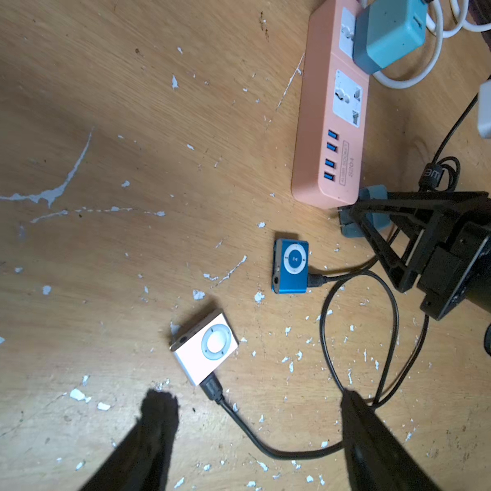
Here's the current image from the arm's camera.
[request] Which sits closer to the frame's left border: the black lead or the boxy teal charger?
[reply] the black lead
[request] Rotate the picture so its left edge becomes the top. Is the black lead now above or below the boxy teal charger?
[reply] above
